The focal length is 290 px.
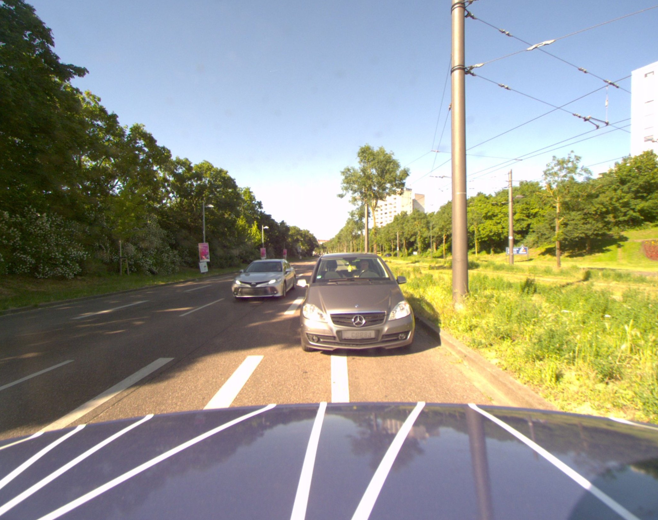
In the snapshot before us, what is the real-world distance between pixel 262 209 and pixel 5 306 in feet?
159

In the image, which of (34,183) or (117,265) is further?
(117,265)

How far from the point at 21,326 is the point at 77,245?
11.1 m

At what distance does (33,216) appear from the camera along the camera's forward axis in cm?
1569

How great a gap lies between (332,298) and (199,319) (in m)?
5.10

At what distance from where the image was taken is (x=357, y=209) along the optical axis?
1275 inches

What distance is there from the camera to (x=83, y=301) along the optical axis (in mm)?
11652

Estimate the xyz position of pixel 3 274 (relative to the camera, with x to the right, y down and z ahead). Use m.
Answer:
(-13.74, 0.62, 11.93)

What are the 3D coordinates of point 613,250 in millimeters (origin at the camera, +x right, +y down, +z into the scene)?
(32967, -1111, 34301)

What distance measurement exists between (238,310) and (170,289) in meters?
9.44

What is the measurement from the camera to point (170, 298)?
12318 mm

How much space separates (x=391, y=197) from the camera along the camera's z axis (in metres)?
19.9

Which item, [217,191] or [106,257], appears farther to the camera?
[217,191]

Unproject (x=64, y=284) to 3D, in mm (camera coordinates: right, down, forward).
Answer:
(-13618, 1244, 14602)

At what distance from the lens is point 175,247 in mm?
28900

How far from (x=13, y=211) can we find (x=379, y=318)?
1683 cm

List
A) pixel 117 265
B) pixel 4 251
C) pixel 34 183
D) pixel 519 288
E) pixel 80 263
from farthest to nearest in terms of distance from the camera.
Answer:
pixel 117 265
pixel 80 263
pixel 4 251
pixel 34 183
pixel 519 288

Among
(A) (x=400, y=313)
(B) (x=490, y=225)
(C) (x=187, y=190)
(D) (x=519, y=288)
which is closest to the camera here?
(A) (x=400, y=313)

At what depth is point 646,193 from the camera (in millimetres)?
35400

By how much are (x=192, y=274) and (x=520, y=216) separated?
157 ft

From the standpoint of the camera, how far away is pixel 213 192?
1102 inches

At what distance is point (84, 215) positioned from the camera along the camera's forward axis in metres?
18.2
